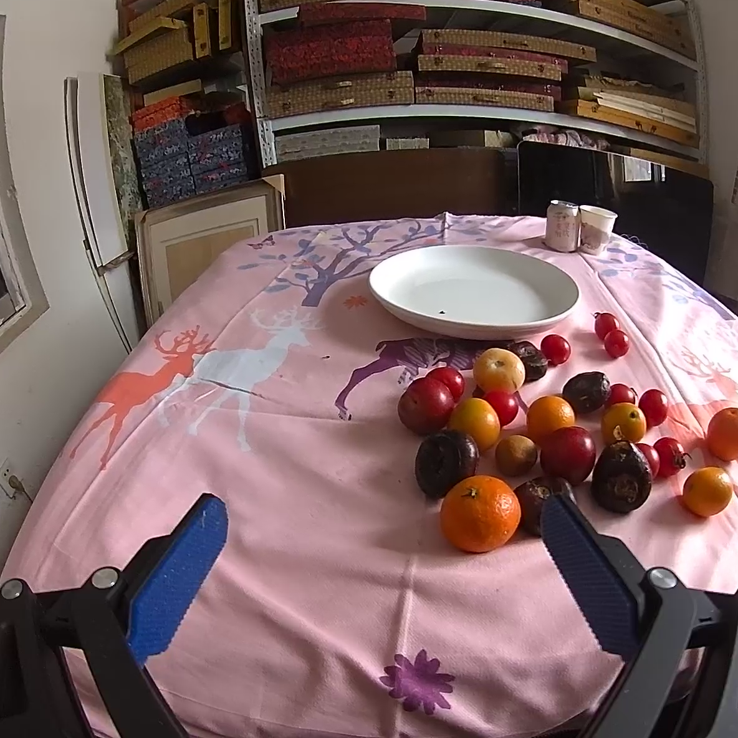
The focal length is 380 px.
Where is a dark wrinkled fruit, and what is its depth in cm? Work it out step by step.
Pixel: (449, 454)
Edges: (416, 480), (473, 439)
Apparent size = √((473 − 416)² + (480 − 439)²) = 70 px
True size ≈ 4.5 cm
Depth = focal length × true size ÷ apparent size = 380 × 4.5 ÷ 70 = 24.4 cm
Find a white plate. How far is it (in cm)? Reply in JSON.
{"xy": [459, 291], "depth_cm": 47.4}
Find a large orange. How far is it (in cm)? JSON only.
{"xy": [480, 510], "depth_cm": 19.0}
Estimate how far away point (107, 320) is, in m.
1.212
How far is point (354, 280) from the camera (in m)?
0.536
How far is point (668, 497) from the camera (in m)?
0.208
